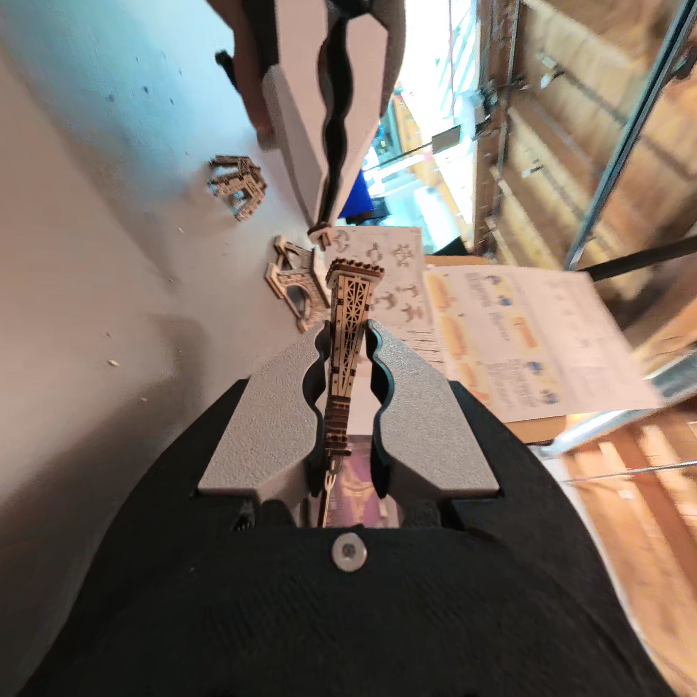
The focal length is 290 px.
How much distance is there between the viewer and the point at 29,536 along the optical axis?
7.5cm

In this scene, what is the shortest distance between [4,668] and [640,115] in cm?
390.5

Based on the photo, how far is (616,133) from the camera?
315.0 centimetres

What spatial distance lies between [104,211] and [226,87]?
27.2 centimetres

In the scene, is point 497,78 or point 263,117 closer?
point 263,117

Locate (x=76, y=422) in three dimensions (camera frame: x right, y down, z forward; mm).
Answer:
(-85, 23, 92)

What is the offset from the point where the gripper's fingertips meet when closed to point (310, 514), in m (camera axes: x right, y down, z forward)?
(-0.027, 0.131, 0.052)

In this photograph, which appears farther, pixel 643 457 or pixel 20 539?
pixel 643 457

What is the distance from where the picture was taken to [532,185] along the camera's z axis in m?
4.997

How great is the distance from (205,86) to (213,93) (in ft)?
0.047

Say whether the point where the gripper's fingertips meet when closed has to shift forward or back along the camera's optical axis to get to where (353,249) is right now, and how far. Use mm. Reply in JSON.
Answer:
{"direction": "forward", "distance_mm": 310}

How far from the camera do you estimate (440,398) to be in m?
0.087

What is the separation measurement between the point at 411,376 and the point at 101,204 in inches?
5.68

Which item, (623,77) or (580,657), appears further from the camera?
(623,77)

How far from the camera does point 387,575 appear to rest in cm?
4.7

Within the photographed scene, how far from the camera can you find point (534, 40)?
151.83 inches

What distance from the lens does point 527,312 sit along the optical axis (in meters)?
0.512

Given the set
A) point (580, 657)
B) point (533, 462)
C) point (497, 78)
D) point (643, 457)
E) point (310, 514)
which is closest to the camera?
point (580, 657)

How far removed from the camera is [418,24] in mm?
3924

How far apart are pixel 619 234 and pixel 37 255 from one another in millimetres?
4467

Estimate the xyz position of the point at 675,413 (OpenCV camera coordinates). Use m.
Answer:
(3.706, 0.739, 3.319)

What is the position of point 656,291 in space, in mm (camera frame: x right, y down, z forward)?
(2614, -482, 2481)

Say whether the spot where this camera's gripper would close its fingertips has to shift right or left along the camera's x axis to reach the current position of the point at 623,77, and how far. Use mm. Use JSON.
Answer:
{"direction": "right", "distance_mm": 2706}

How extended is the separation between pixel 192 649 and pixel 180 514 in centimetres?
2.4

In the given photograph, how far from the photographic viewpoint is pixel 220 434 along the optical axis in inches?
2.95

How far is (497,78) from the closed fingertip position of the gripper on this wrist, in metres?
6.418

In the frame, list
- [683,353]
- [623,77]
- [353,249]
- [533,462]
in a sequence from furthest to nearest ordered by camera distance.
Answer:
1. [623,77]
2. [683,353]
3. [353,249]
4. [533,462]
